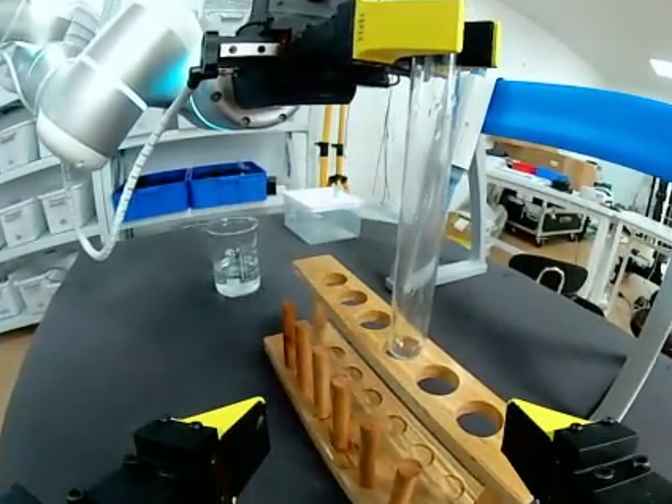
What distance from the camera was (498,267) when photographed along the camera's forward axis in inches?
18.90

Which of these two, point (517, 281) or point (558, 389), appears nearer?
point (558, 389)

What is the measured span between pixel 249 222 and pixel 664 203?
126.28 inches

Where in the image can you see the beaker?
[235,252]

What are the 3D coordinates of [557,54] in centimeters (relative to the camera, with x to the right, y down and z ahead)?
(268.6, -269.7, 307.7)

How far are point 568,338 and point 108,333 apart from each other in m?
0.528

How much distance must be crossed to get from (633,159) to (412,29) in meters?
0.212

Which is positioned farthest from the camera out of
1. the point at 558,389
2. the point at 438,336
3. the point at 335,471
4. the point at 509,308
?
the point at 509,308

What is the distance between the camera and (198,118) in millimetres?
266

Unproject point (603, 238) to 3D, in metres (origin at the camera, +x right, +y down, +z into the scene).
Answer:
(1.354, -0.108, 1.318)

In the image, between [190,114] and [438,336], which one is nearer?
[190,114]

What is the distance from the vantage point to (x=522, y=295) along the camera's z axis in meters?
0.396

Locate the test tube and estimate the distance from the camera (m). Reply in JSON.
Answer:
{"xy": [422, 154], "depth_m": 0.130}

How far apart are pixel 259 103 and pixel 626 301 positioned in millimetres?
2894

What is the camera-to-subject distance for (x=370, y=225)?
646mm

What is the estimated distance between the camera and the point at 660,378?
8.40 inches

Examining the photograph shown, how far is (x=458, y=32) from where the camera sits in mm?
90

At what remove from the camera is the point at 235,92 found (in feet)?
0.754

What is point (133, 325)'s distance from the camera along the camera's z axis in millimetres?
331
